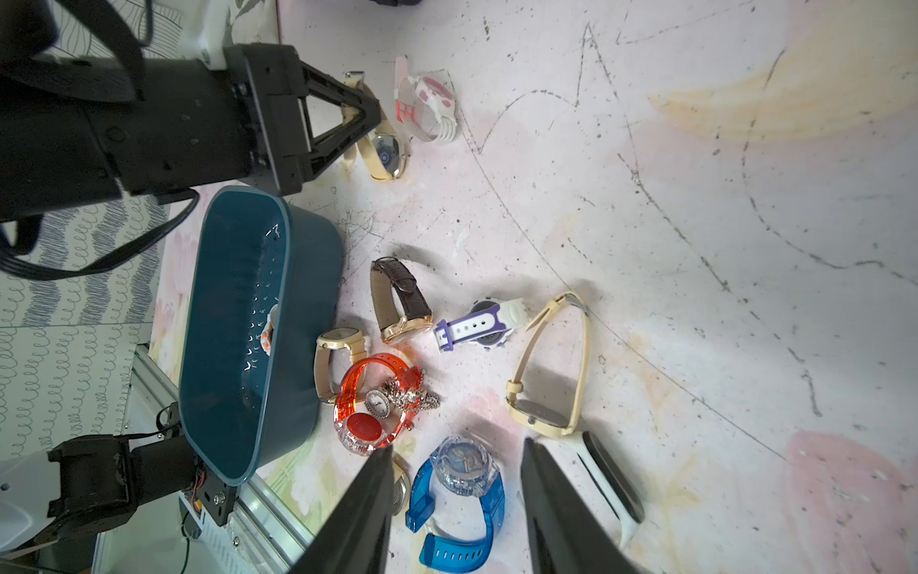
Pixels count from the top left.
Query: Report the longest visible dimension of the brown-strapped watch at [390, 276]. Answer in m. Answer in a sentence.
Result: The physical length of the brown-strapped watch at [390, 276] comes to roughly 0.064 m.
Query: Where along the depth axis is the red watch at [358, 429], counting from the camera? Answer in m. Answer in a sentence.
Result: The z-distance from the camera to the red watch at [358, 429] is 0.253 m.
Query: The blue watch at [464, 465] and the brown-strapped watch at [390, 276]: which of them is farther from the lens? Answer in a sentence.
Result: Between the blue watch at [464, 465] and the brown-strapped watch at [390, 276], the object deeper in the scene is the brown-strapped watch.
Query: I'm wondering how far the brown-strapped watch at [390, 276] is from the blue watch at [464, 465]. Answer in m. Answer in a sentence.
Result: A straight line from the blue watch at [464, 465] to the brown-strapped watch at [390, 276] would be 0.131 m long.
